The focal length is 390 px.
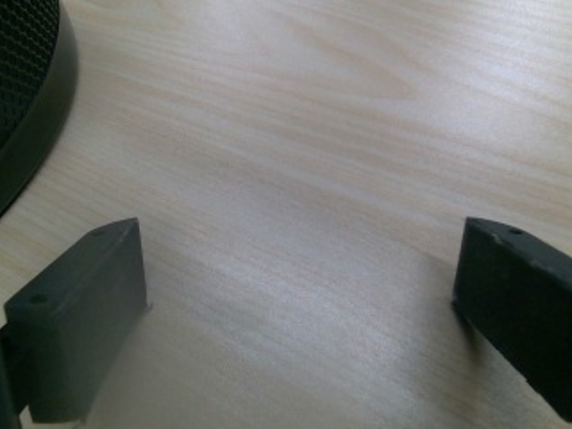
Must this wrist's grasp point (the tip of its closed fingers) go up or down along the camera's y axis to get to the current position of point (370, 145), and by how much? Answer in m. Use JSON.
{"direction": "up", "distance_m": 0.029}

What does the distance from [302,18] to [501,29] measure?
0.266 ft

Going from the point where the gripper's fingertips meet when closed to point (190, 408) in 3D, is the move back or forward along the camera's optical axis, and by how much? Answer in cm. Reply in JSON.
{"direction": "back", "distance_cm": 2.0}

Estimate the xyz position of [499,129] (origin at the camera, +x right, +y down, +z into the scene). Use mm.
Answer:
(73, -29, 137)

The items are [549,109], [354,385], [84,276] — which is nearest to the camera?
[84,276]

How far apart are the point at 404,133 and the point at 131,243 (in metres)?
0.097

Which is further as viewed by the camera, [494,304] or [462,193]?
[462,193]

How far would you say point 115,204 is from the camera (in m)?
0.117

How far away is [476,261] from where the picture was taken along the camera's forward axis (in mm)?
85

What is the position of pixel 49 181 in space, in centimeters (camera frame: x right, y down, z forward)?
(-7.6, -1.1, 12.0)

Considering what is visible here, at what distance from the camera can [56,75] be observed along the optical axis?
0.124 m

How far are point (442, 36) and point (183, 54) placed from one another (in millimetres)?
104

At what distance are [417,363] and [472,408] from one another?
0.051ft

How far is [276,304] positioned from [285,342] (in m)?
0.010

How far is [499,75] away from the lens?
5.89 inches

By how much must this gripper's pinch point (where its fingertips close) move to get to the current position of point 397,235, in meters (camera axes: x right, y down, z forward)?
(0.030, 0.000, 0.004)

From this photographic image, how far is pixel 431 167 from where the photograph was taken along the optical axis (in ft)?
0.422

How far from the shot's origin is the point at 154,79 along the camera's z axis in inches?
5.62

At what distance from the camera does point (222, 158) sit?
12.7cm

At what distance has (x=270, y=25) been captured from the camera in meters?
0.159

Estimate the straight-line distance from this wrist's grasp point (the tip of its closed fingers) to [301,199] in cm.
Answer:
1.4

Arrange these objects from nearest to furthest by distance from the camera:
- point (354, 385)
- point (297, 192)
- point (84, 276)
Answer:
1. point (84, 276)
2. point (354, 385)
3. point (297, 192)

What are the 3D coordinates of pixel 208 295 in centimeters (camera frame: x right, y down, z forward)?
(-2.1, 2.2, 10.5)

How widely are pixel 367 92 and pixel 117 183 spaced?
9.3cm

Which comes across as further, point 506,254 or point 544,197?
point 544,197

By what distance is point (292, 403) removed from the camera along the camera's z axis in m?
0.094

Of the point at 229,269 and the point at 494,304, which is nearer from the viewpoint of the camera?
the point at 494,304
